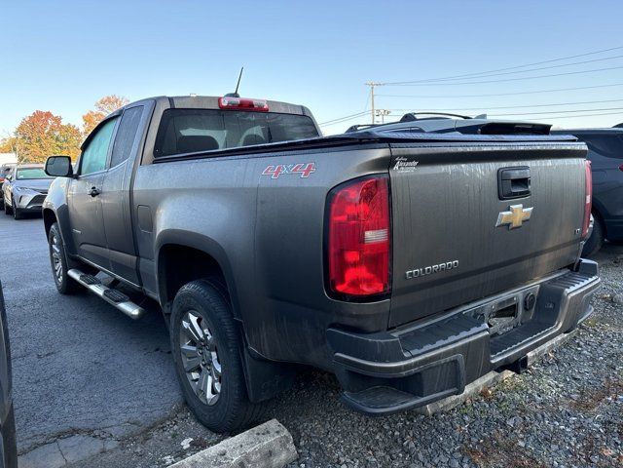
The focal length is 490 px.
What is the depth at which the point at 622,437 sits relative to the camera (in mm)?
2600

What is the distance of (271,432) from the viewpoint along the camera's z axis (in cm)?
251

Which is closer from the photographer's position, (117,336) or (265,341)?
(265,341)

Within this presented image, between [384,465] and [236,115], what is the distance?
2.87 meters

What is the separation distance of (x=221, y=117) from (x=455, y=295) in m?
2.54

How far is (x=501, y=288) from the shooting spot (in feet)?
8.29

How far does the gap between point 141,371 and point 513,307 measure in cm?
266

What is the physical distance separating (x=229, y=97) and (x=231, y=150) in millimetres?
1595

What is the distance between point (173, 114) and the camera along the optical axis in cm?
370

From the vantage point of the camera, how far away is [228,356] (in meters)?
2.51

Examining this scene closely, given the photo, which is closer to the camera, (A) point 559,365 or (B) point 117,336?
(A) point 559,365

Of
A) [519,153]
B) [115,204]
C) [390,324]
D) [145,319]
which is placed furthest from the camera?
[145,319]

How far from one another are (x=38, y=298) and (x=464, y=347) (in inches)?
210

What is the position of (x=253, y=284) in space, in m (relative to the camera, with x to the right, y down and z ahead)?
(-0.27, 0.23, 2.25)

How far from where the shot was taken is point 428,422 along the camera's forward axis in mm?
2785

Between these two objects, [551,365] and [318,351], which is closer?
[318,351]

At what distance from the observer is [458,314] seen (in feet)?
7.39

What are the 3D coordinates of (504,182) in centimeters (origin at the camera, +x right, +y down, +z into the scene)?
(93, -25, 235)

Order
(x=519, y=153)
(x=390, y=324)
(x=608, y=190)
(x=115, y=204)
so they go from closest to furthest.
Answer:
(x=390, y=324), (x=519, y=153), (x=115, y=204), (x=608, y=190)

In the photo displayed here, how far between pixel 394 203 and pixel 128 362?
2822mm

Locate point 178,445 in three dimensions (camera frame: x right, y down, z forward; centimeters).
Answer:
(-74, 117, 269)

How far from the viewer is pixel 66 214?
5.17m

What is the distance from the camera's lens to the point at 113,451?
8.73 ft
